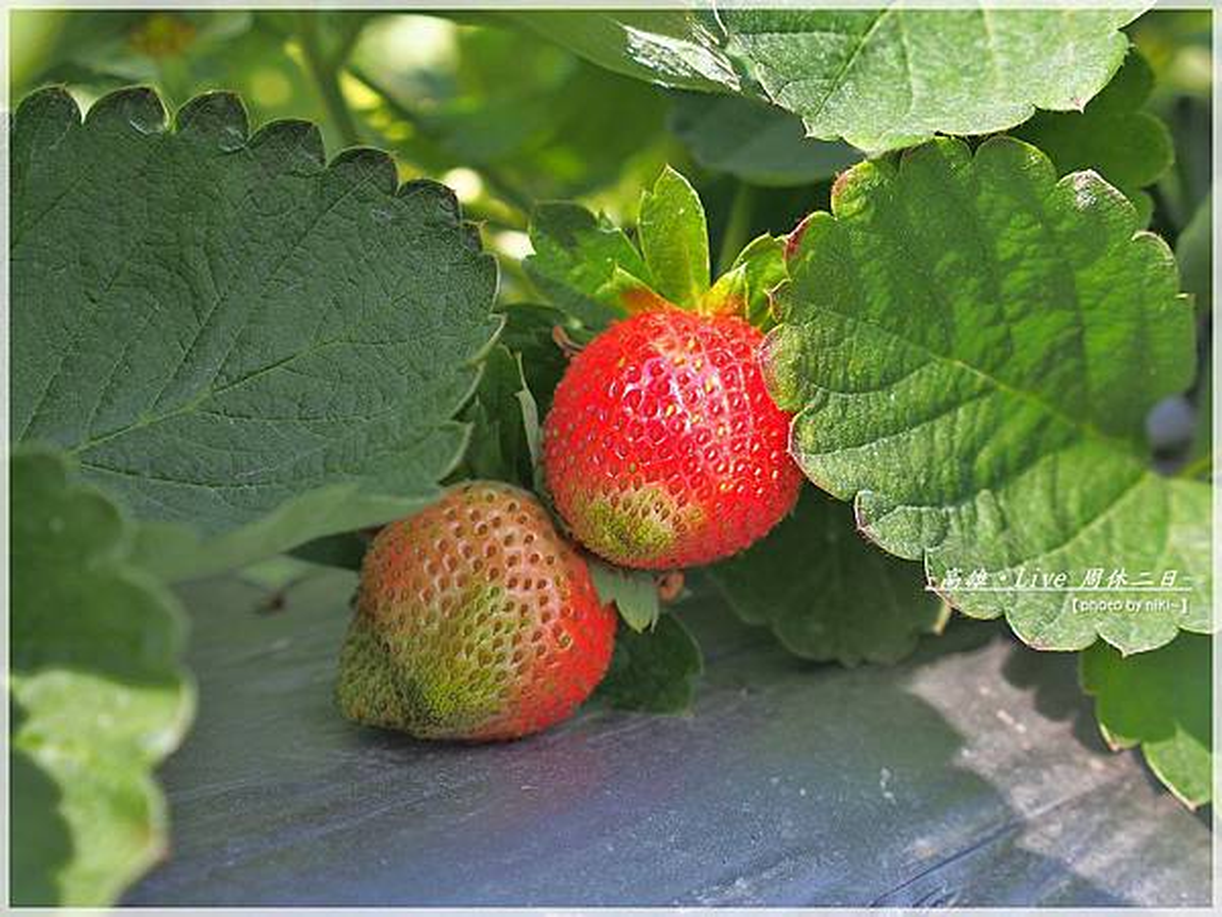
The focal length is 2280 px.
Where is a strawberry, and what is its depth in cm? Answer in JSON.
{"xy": [473, 622], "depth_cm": 26.7}
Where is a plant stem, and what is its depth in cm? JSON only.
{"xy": [326, 80], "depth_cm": 36.7}
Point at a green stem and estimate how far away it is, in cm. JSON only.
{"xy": [432, 135], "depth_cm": 41.2}
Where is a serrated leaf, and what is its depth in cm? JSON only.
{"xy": [996, 388], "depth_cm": 28.4}
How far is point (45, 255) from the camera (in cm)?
26.4
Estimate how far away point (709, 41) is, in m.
0.278
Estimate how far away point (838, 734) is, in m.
0.300
